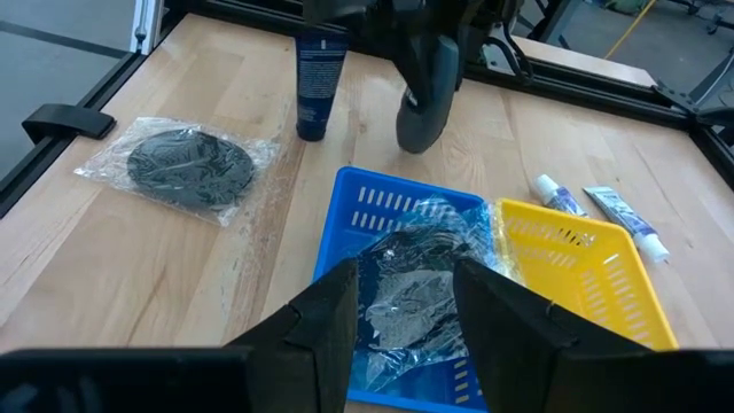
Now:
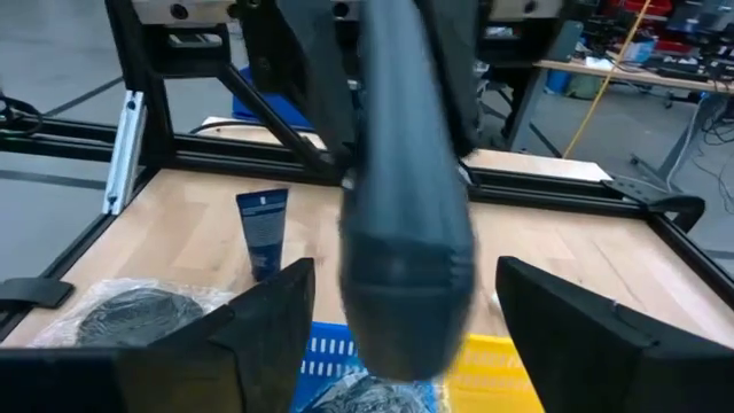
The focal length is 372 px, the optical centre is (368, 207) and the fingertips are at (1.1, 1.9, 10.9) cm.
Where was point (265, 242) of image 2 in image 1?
[318, 94]
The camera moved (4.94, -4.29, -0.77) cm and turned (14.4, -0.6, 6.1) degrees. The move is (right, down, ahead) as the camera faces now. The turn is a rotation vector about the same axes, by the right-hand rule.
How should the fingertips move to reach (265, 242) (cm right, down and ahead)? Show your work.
In image 1: (318, 94)
Lens distortion: small
Corrected for the turn = (318, 94) rotated by (-14.4, 0.6, -6.1) degrees = (318, 196)
Shift in x = 318 - 265 = 53 px
Pixels from centre = 318 - 368 = -50 px
Depth = (focal length * move right - pixels from centre * move ahead) / shift = (372 * 4.94 - (-50) * (-0.77)) / 53 = (1837.68 - 38.5) / 53 = 1799.18 / 53 = 33.9 cm
Right of the camera = (x - centre x) * depth / focal length = (265 - 368) * 33.9 / 372 = -9.4 cm
Down from the camera = (y - centre y) * depth / focal length = (242 - 207) * 33.9 / 372 = 3.2 cm
Offset = (right, down, depth) - fingertips = (-9.4, 3.2, 33.9) - (1.1, 1.9, 10.9) = (-10.5, 1.3, 23.0) cm
Between the fingers? no
